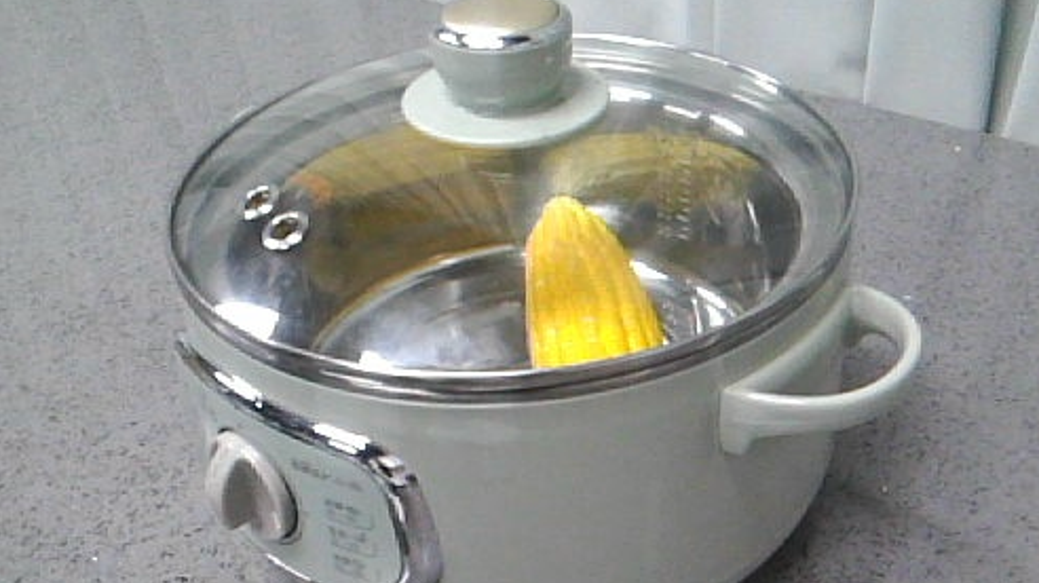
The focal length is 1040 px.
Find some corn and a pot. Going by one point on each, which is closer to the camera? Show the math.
Corn: at (588, 307), depth ≈ 38.8 cm
Pot: at (467, 497), depth ≈ 30.8 cm
Comparison: 30.8 < 38.8
Closer: pot
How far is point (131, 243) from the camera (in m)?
0.62
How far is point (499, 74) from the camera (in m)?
0.32
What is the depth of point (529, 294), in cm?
41.3
